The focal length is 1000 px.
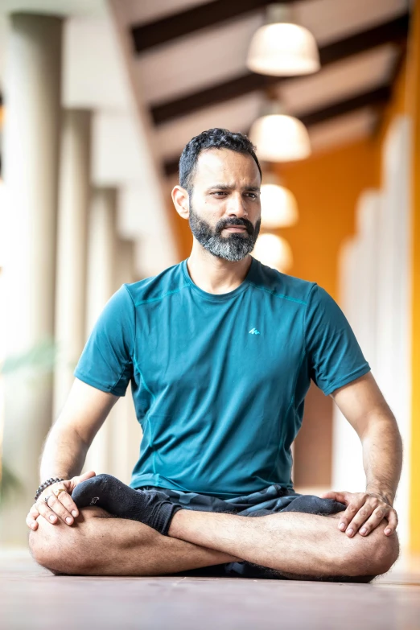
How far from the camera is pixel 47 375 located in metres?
5.08

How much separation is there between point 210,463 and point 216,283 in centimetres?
51

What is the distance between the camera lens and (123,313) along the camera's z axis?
9.14 ft

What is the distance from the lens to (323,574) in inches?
95.3

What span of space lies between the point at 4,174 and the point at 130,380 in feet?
9.39

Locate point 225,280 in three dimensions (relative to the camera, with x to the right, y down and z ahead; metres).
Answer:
(0.04, -0.10, 2.82)

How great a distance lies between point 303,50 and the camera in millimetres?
5129

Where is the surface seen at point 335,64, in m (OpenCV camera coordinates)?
(1.21, -2.40, 9.63)

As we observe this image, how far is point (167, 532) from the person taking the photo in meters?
2.47

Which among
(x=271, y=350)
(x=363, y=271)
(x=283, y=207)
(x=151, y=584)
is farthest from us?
(x=363, y=271)

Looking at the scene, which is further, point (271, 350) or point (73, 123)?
point (73, 123)

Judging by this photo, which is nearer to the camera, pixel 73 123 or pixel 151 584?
pixel 151 584

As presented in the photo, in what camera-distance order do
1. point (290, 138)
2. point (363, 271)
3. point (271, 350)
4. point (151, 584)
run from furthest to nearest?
point (363, 271) > point (290, 138) > point (271, 350) > point (151, 584)

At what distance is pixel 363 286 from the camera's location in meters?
10.5

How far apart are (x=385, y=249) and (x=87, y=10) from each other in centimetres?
409

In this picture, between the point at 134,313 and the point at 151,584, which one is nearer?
the point at 151,584

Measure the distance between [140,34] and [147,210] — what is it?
3307 millimetres

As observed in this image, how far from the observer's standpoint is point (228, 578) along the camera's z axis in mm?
2400

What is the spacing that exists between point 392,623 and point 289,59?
12.7 feet

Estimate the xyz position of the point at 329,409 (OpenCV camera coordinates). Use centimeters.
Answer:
(166, 132, 1392)

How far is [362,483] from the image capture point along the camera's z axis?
973 cm

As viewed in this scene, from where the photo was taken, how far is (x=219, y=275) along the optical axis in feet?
9.23

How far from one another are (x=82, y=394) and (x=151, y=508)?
44cm
